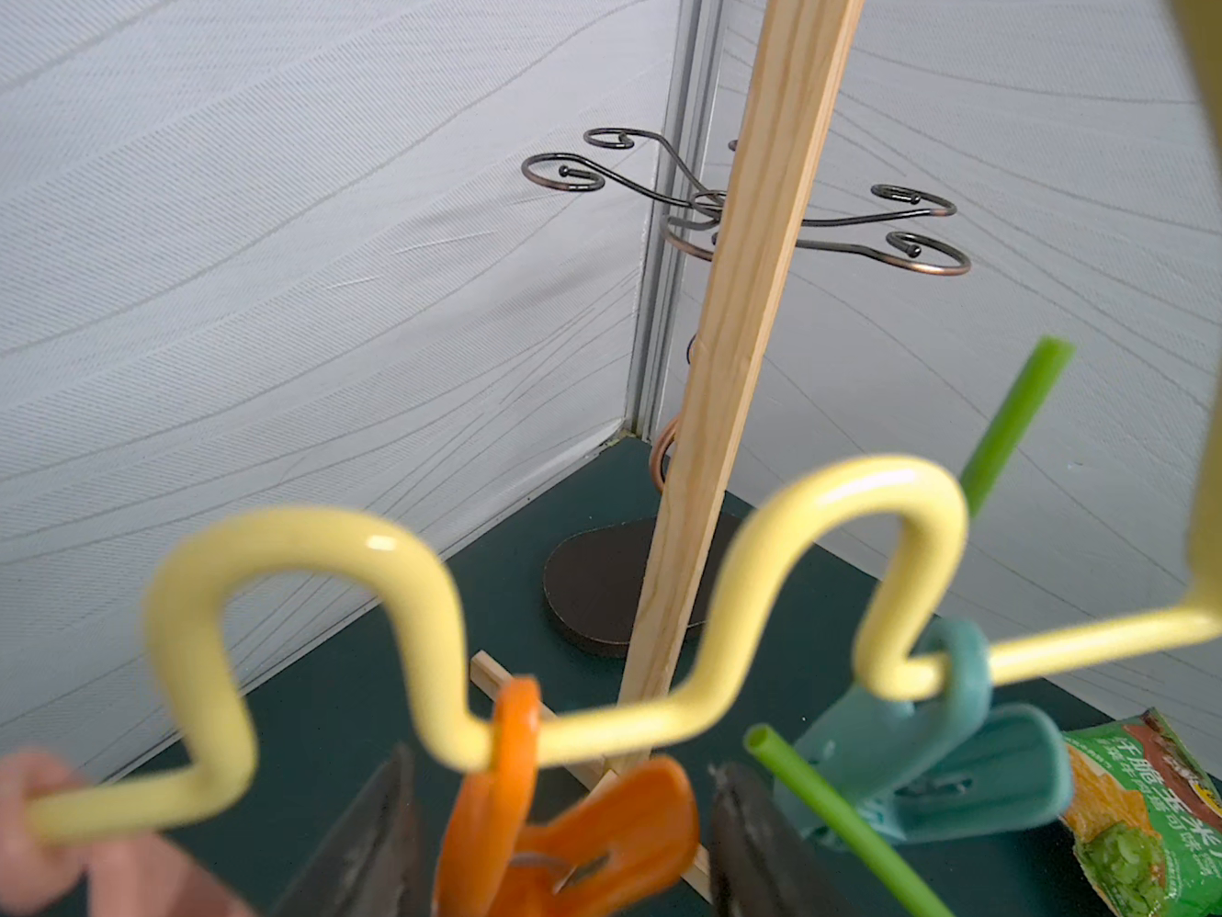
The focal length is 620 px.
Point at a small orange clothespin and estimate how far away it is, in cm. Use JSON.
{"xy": [494, 909], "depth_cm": 9.7}
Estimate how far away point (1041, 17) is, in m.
0.387
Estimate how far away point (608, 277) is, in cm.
59.4
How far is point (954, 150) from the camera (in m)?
0.445
